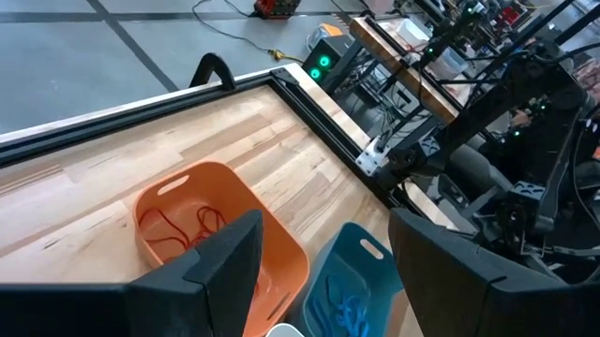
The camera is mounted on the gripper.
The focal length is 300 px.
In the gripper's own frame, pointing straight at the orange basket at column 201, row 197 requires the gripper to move down.
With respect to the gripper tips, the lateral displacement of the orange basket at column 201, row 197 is 16 centimeters left.
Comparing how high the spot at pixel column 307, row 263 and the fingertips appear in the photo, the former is lower.
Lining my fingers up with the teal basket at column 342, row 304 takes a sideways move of 5 centimeters right.
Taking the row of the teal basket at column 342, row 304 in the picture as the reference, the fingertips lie above it.
